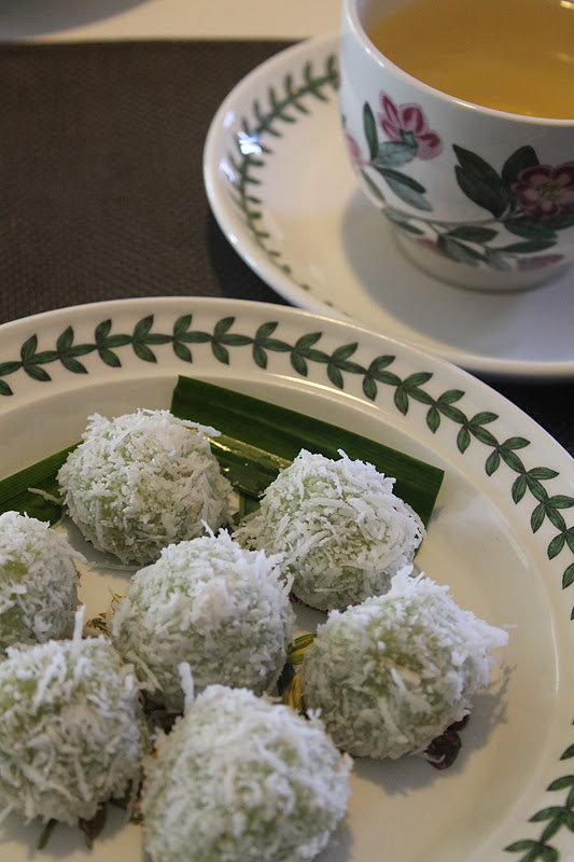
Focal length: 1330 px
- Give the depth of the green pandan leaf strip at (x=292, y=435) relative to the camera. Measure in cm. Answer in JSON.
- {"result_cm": 29.9}
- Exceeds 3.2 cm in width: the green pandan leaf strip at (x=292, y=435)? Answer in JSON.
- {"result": false}
